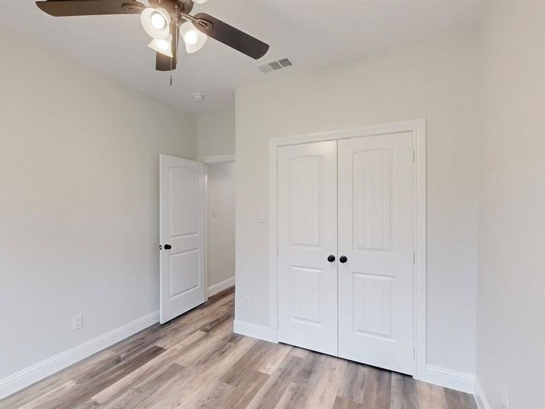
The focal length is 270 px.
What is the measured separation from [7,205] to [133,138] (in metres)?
1.35

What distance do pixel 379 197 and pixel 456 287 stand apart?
33.9 inches

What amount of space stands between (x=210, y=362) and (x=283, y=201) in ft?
5.32

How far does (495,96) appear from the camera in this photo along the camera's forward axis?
171 centimetres

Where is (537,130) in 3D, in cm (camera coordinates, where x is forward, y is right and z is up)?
(118, 108, 30)

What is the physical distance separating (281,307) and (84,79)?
291 centimetres

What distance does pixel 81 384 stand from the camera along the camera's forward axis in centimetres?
208

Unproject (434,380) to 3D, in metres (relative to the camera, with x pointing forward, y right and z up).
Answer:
(2.17, 1.24, -1.35)

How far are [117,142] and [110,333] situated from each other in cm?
195

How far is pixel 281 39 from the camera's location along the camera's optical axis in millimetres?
2159

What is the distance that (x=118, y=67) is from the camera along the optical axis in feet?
8.21

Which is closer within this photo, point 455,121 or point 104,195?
point 455,121

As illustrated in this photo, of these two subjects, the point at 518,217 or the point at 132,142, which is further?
the point at 132,142

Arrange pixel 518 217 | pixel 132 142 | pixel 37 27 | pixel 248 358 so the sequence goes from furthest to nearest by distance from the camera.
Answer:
pixel 132 142 > pixel 248 358 > pixel 37 27 > pixel 518 217

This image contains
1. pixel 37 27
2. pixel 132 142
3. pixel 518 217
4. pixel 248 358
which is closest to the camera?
pixel 518 217

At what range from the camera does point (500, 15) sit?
160cm

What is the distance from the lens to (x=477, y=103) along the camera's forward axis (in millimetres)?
2060

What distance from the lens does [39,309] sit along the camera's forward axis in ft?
7.00

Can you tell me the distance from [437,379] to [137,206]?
3.18m

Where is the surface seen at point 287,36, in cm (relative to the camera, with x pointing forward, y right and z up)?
(212, 11, 129)

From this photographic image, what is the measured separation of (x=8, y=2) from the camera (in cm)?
166

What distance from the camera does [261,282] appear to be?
2.88 m

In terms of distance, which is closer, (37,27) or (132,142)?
(37,27)
